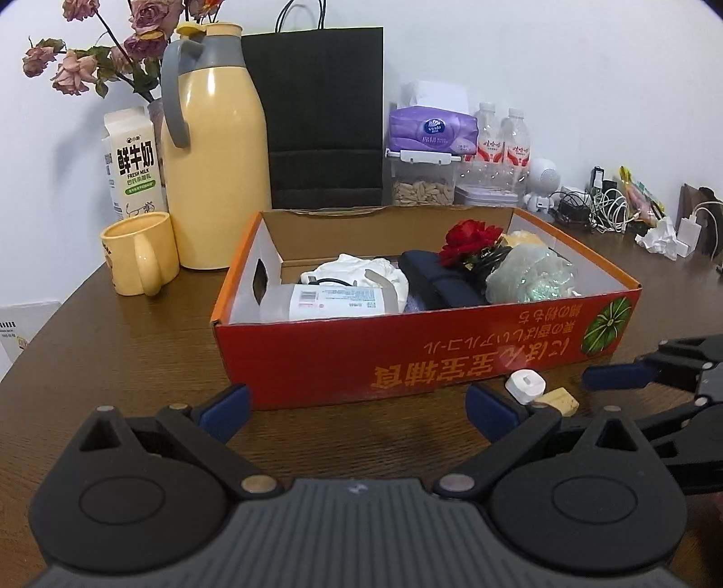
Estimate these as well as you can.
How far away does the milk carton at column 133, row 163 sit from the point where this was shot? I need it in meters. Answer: The camera is separated from the milk carton at column 133, row 163 by 0.379 m.
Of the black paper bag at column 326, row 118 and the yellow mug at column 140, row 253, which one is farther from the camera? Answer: Of the yellow mug at column 140, row 253 and the black paper bag at column 326, row 118, the camera is farther from the black paper bag.
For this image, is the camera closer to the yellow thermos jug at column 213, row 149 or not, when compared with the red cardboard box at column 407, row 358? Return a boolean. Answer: false
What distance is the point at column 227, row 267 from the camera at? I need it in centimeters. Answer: The range from the camera to the point at column 227, row 267 is 39.4 cm.
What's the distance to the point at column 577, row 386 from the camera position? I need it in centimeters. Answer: The distance between the lens and the point at column 577, row 386 is 22.0 cm.
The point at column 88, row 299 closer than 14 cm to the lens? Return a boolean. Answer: false
